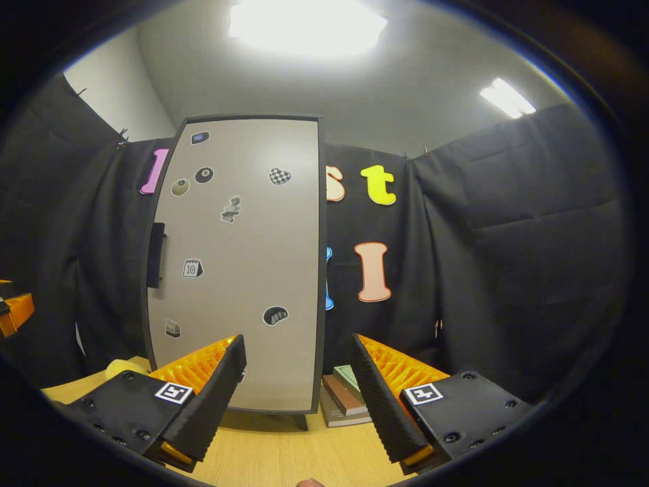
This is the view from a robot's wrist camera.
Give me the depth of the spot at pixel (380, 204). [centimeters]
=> 108.5
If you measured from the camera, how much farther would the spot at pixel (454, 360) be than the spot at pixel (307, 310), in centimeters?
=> 34.2
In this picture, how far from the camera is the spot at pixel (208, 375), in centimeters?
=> 8.1
